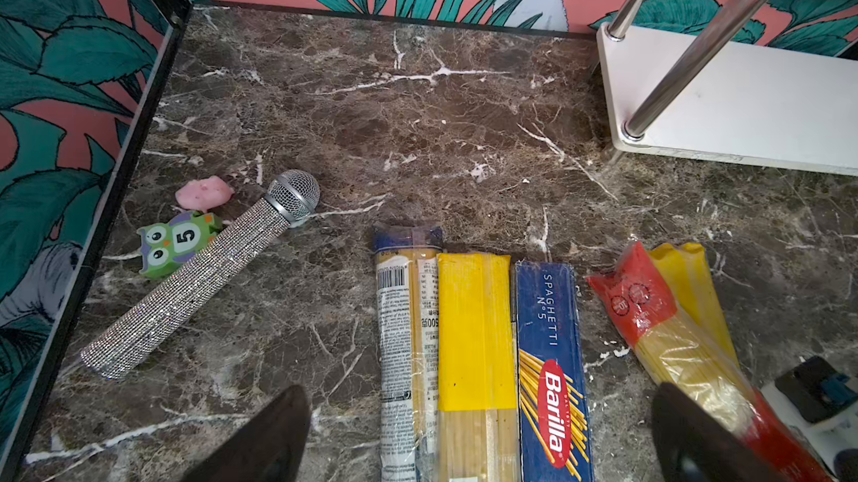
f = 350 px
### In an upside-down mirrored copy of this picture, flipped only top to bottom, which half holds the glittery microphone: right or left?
Left.

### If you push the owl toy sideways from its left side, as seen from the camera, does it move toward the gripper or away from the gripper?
Toward the gripper.

